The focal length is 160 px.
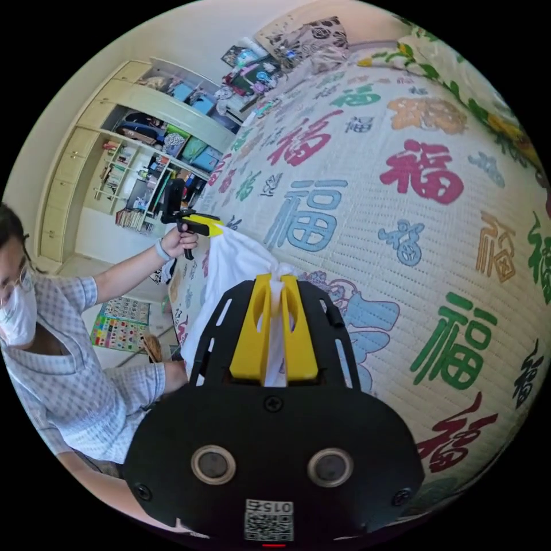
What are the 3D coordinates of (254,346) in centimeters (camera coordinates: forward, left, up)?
(6.9, 1.0, -3.0)

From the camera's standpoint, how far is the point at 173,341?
1605mm

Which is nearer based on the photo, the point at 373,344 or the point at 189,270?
the point at 373,344

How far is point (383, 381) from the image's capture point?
5.21 inches

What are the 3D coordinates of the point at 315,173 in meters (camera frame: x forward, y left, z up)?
(0.252, -0.069, 0.194)

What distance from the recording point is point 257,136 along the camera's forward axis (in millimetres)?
515

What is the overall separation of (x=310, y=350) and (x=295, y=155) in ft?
1.27

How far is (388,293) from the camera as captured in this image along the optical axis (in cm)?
15.1

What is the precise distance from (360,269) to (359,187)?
0.12m

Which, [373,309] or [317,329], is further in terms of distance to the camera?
[373,309]

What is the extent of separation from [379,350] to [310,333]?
128 millimetres

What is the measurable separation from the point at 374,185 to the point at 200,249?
1.843ft

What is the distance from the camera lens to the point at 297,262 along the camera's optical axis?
24.1 centimetres

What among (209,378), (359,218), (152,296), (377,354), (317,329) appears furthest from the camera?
(152,296)

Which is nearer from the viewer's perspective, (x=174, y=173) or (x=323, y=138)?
(x=323, y=138)

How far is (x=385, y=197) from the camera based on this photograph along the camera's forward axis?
16.6 centimetres

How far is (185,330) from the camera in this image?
0.51m

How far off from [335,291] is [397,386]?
13.6 cm

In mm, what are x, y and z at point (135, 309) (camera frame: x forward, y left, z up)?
(1659, 1909, -393)

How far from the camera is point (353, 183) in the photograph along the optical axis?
200mm

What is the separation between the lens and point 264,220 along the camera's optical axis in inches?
12.37

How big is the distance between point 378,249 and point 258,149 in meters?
0.53

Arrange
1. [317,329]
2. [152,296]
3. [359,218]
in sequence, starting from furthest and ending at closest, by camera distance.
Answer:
[152,296]
[359,218]
[317,329]
